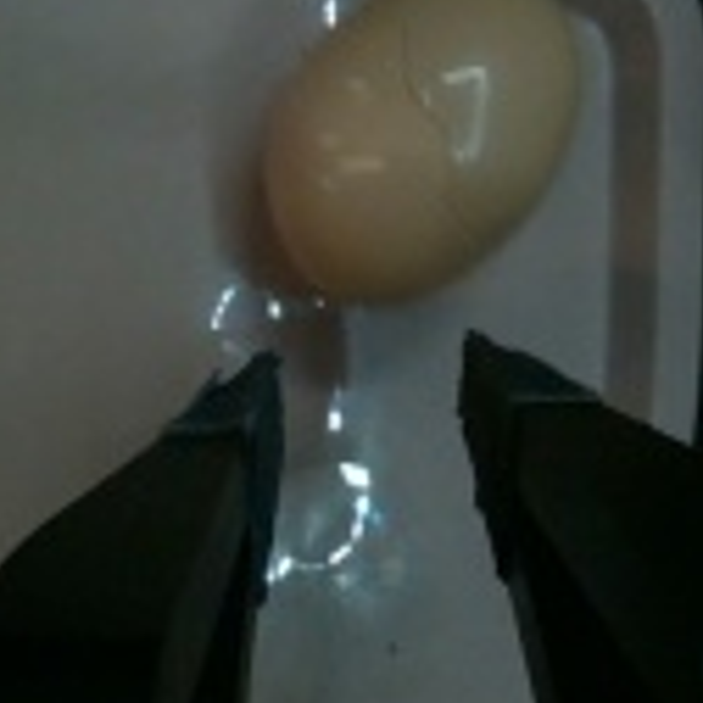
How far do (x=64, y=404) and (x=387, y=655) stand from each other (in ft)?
0.240

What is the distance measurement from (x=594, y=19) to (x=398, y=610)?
10.2 centimetres

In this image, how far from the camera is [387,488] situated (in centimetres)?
17.6

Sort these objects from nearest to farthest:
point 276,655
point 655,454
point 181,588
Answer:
point 181,588
point 655,454
point 276,655

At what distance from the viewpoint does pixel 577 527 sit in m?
0.099

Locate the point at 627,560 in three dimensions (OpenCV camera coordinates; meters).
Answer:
(0.027, 0.015, 0.087)

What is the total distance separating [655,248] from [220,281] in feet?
0.301

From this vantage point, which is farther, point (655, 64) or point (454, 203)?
point (655, 64)

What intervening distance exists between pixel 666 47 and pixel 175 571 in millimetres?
144

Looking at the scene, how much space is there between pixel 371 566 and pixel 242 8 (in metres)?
0.085

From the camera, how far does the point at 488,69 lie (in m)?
0.140

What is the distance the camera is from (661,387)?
187mm

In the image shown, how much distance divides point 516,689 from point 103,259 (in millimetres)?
107

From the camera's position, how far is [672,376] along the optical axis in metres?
0.188

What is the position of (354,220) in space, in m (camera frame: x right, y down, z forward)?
(0.000, -0.016, 0.139)

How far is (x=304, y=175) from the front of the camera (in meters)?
0.141

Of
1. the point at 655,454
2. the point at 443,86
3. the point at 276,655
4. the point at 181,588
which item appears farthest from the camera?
the point at 276,655

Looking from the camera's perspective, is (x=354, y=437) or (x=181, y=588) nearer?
(x=181, y=588)

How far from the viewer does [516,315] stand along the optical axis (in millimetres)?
184

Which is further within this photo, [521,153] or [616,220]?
[616,220]

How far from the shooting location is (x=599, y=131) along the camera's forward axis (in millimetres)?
188

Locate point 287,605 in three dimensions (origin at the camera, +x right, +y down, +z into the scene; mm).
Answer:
(-12, 36, 171)

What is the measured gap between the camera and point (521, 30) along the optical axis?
14.4 centimetres
